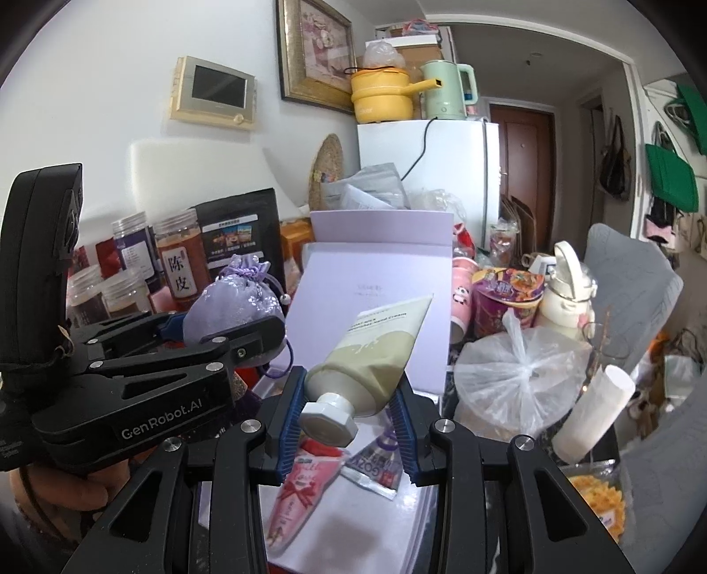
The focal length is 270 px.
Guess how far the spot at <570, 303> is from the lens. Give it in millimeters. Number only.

311

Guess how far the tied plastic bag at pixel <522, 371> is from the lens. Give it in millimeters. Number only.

232

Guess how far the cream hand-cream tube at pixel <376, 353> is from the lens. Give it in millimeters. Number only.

111

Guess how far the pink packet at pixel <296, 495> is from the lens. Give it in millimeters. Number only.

223

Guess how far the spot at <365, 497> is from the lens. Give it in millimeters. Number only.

228

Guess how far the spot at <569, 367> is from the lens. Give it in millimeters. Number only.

207

